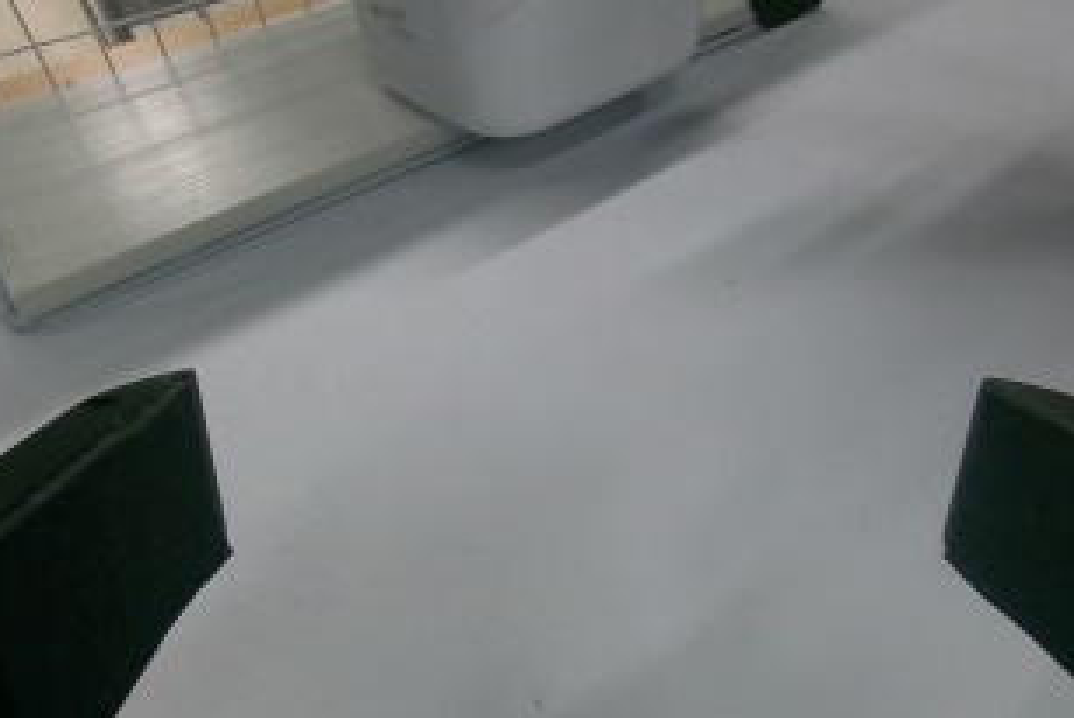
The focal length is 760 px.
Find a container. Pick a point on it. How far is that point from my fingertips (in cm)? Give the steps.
Where the fingertips would meet: at (599, 434), depth ≈ 11.2 cm
Container: at (533, 61), depth ≈ 26.0 cm
Ahead = object depth - fingertip depth = 26.0 - 11.2 = 14.8 cm
Right of the fingertips ≈ -0.9 cm
Down from the fingertips ≈ -12.5 cm
Distance = sqrt(ahead^2 + right^2 + down^2) = sqrt(14.8^2 + (-0.9)^2 + (-12.5)^2) = 19.4 cm
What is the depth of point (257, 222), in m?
0.271
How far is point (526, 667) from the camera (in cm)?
16.1
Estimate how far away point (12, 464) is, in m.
0.070
